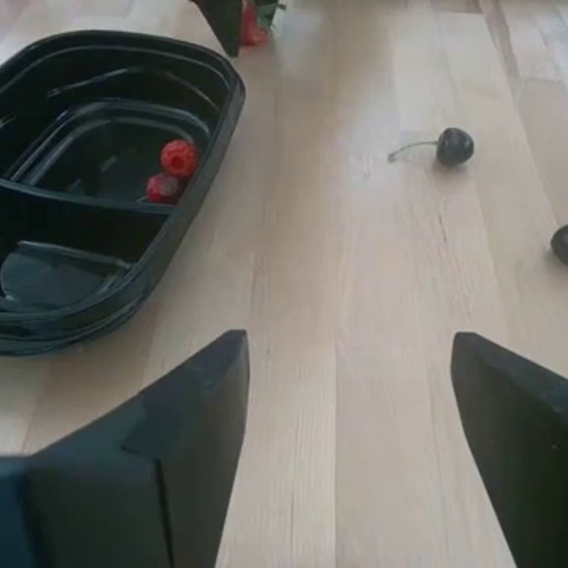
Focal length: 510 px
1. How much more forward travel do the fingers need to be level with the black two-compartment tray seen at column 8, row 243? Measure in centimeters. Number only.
17.8
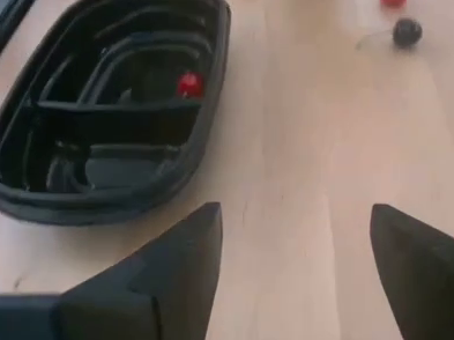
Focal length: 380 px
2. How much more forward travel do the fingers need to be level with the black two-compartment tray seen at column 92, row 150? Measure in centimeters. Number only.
18.6
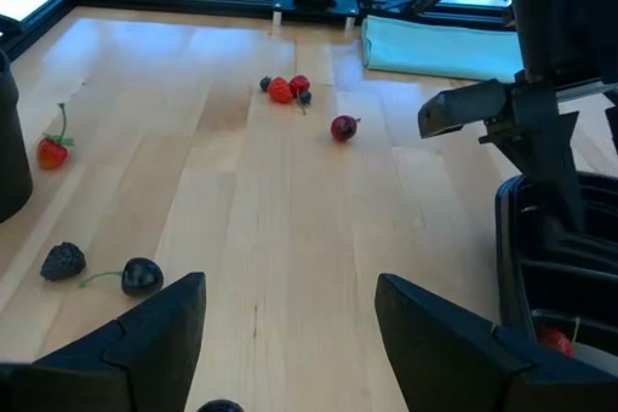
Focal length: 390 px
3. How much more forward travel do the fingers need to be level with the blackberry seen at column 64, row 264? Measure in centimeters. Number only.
12.4
